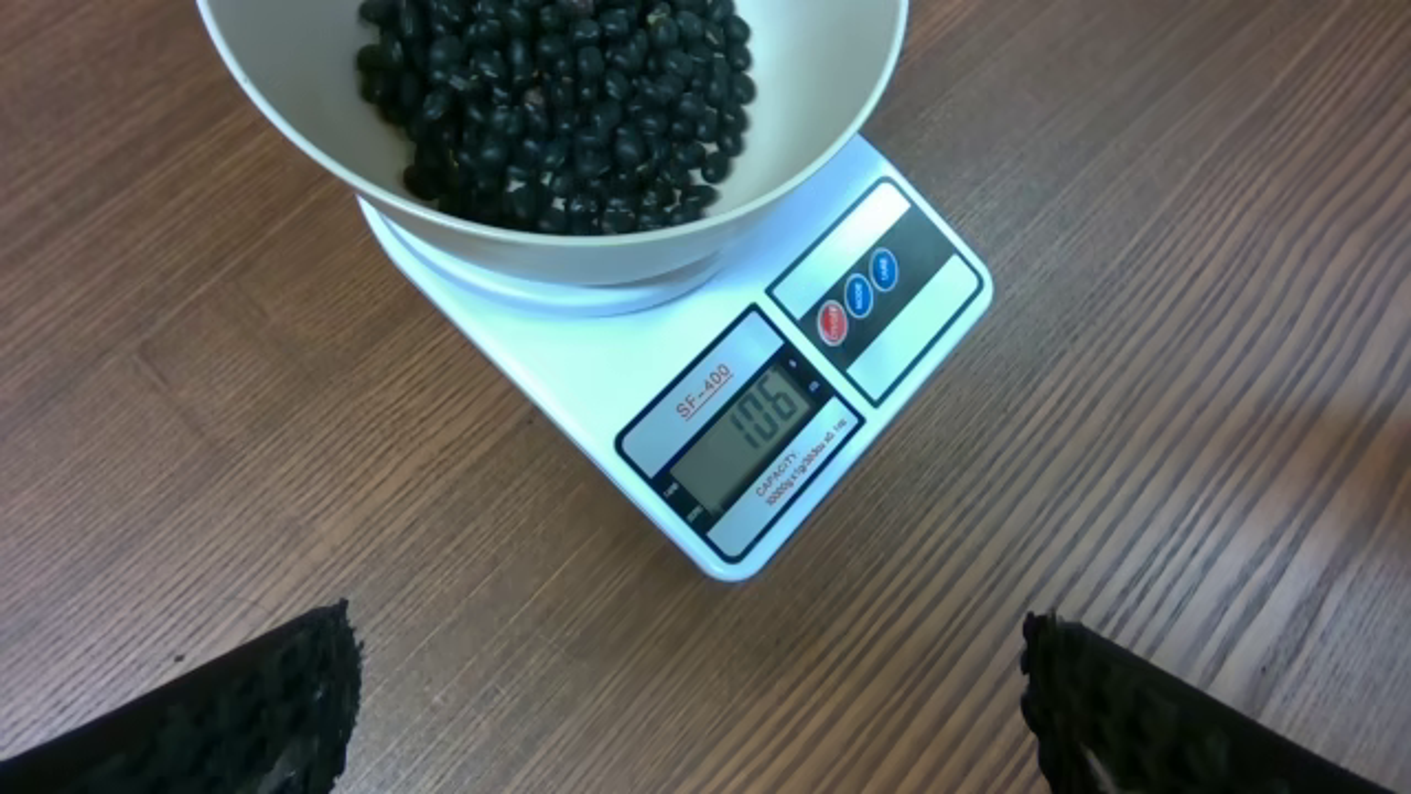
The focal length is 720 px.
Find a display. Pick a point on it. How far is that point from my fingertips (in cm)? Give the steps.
Where the fingertips would meet: pixel (700, 652), depth: about 9.5 cm
Display: pixel (746, 437), depth: about 23.5 cm
Ahead = object depth - fingertip depth = 23.5 - 9.5 = 14.0 cm
Right of the fingertips: about 1.4 cm
Down from the fingertips: about -2.1 cm
Distance = sqrt(ahead^2 + right^2 + down^2) = sqrt(14.0^2 + 1.4^2 + (-2.1)^2) = 14.2 cm
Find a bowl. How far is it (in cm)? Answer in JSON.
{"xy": [825, 45], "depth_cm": 21.4}
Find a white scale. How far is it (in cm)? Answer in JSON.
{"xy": [722, 376], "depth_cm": 23.6}
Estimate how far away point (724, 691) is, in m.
0.235
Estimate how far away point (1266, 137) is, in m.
0.326
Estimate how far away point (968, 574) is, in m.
0.257
